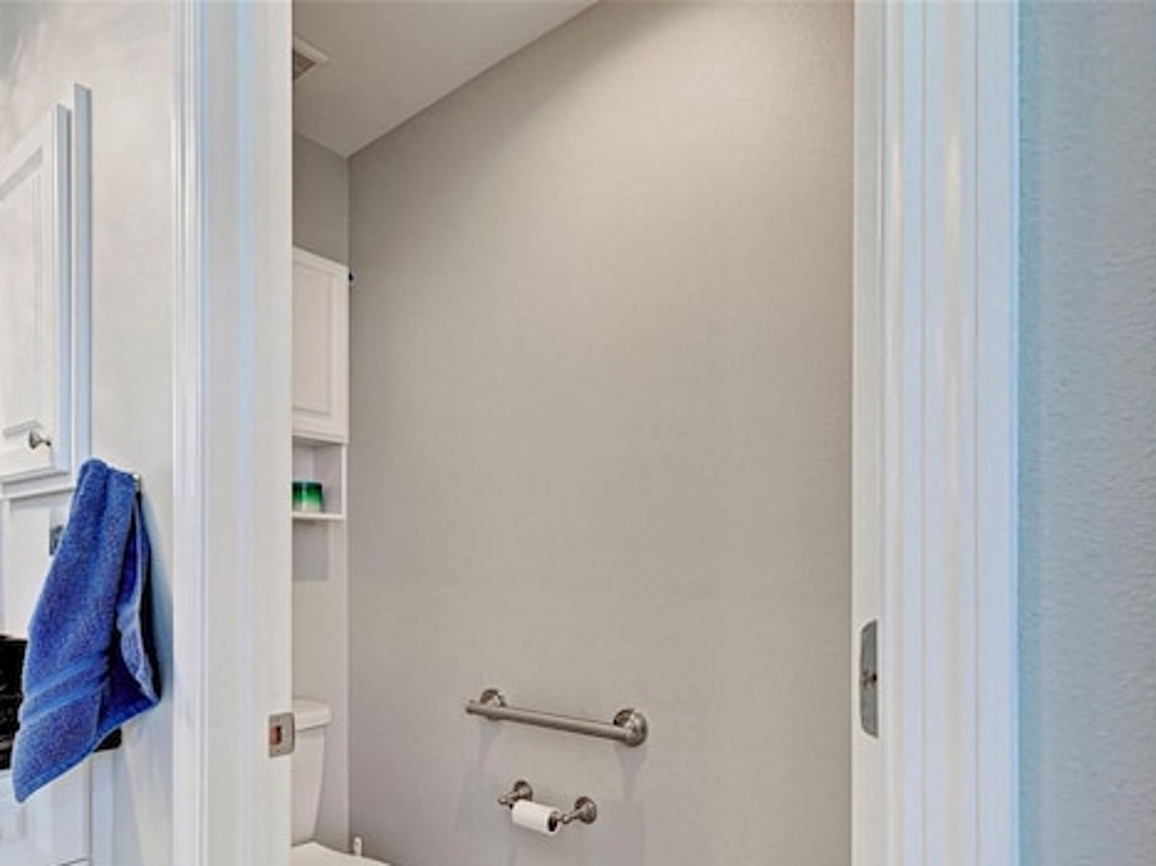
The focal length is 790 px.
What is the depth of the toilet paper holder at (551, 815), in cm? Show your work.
Opposite edges: (499, 797), (595, 821)
Actual size ≈ 22.9 cm
Size in pixels = √((595 − 499)² + (821 − 797)²) = 99 px
Distance from the camera = focal length × actual size ÷ size in pixels = 790 × 22.9 ÷ 99 = 182.7 cm
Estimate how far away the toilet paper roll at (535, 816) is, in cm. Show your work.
Opposite edges: (509, 811), (562, 825)
Actual size ≈ 12.6 cm
Size in pixels = √((562 − 509)² + (825 − 811)²) = 55 px
Distance from the camera = focal length × actual size ÷ size in pixels = 790 × 12.6 ÷ 55 = 181.0 cm
